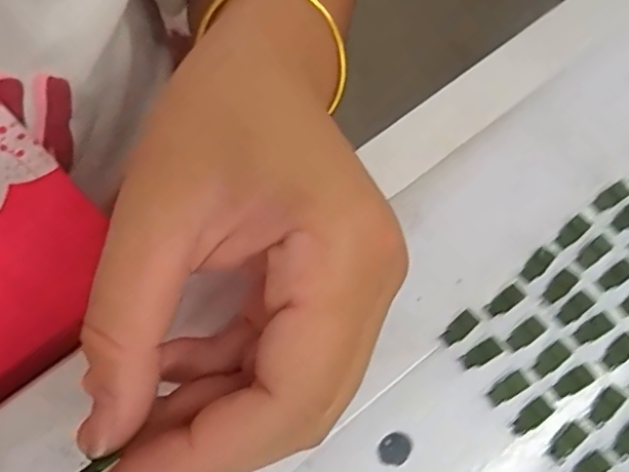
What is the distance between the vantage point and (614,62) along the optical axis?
24.4 cm

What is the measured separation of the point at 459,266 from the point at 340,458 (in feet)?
0.265

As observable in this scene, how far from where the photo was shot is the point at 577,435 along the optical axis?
18.2 centimetres

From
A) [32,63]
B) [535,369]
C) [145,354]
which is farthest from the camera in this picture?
[535,369]

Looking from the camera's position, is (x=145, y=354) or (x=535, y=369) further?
(x=535, y=369)

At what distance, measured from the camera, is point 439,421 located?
189mm

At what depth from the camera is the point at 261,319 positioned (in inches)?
6.54

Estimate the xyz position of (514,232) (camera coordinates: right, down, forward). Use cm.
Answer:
(7.5, -0.1, 21.5)

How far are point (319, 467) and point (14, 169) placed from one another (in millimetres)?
134

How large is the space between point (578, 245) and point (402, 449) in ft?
0.323

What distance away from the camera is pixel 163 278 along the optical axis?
0.136 m

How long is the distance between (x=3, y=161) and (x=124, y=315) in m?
0.077

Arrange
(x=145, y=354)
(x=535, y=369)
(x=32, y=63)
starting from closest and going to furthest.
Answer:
(x=145, y=354) < (x=32, y=63) < (x=535, y=369)

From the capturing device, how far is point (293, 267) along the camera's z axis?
0.129 metres

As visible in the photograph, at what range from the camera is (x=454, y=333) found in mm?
199

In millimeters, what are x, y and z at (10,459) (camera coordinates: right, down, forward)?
(-101, 75, 190)

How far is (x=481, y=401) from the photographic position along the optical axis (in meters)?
0.190

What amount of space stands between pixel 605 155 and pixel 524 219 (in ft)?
0.147

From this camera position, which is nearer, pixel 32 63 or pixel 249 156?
pixel 249 156

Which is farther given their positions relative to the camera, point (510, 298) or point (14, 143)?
point (510, 298)

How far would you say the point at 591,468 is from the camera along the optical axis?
7.03 inches

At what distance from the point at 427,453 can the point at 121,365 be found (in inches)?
4.16

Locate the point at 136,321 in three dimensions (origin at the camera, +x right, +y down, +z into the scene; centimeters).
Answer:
(-4.1, 2.0, 13.4)
